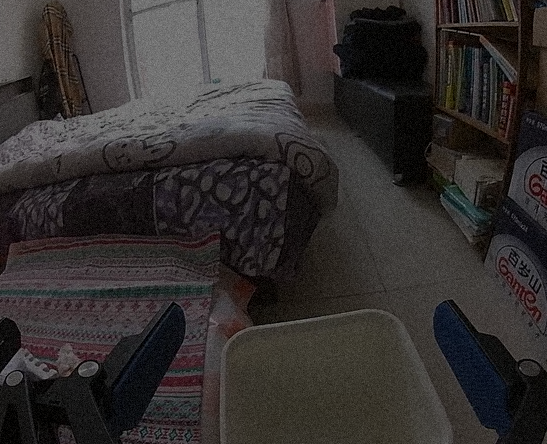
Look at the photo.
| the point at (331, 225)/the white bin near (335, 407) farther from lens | the point at (331, 225) |
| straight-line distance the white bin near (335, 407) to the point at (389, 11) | 1.98 m |
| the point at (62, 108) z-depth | 2.05 m |
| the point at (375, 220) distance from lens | 1.02 m |
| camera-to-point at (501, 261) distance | 0.64 m |
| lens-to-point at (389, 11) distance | 1.45 m |
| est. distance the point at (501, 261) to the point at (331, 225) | 0.56 m |
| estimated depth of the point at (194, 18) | 2.15 m |
